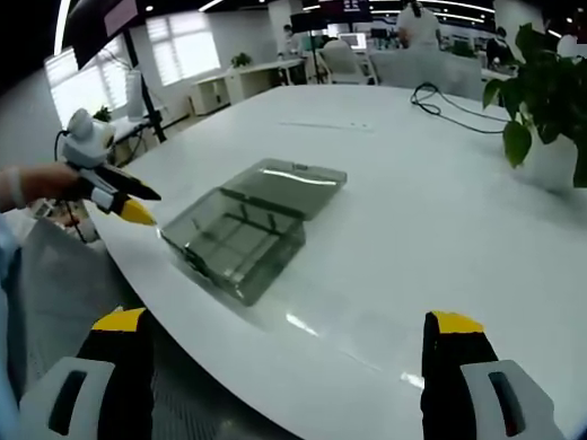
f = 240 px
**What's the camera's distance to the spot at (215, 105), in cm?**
About 414.6cm.

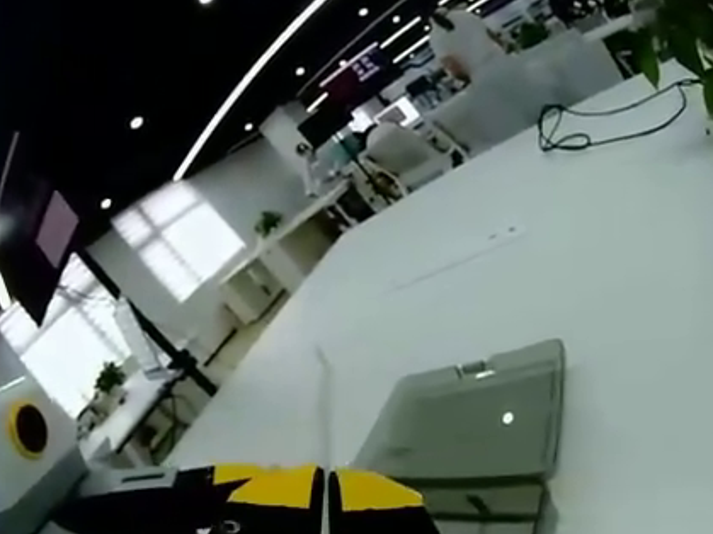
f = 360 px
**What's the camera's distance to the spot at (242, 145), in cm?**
About 590.3cm.

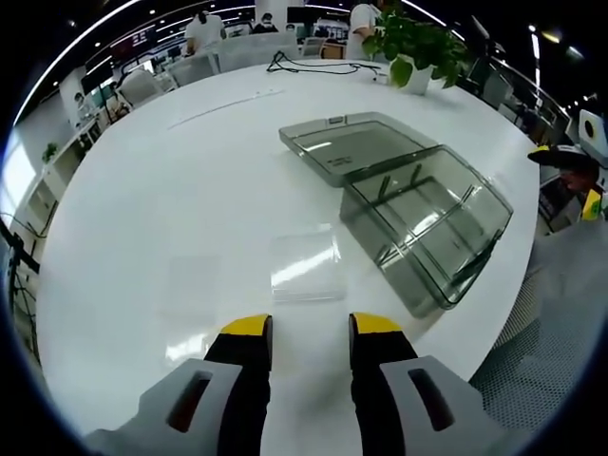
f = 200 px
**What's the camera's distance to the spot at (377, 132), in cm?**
About 22.6cm.

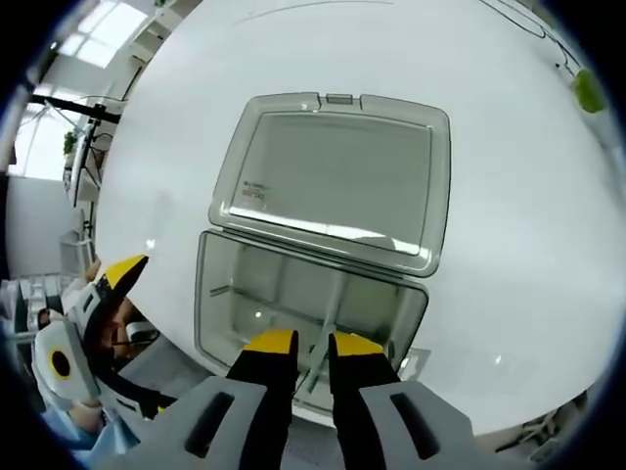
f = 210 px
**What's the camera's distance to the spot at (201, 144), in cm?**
About 20.3cm.

